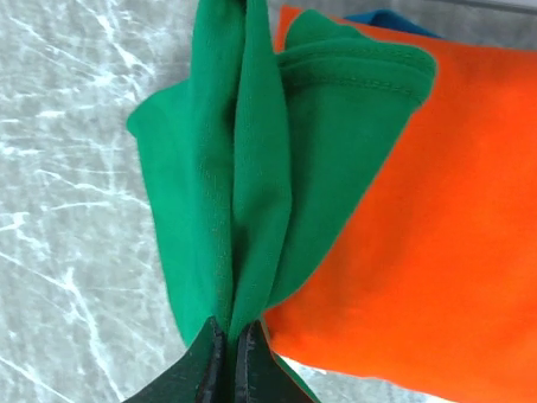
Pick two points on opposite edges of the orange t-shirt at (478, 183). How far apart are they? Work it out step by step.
Real size ≈ 19.8 cm
Edges: (425, 391), (512, 50)
Size in pixels = √((512 - 425)² + (391 - 50)²) = 352 px
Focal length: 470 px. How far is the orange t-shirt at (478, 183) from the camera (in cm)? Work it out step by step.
Depth = focal length · real size / size in pixels = 470 · 19.8 / 352 = 26.4 cm
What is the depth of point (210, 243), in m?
0.133
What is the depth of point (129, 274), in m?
0.388
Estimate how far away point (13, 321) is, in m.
0.443
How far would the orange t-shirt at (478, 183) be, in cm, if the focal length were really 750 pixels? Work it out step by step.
Depth = focal length · real size / size in pixels = 750 · 19.8 / 352 = 42.2 cm
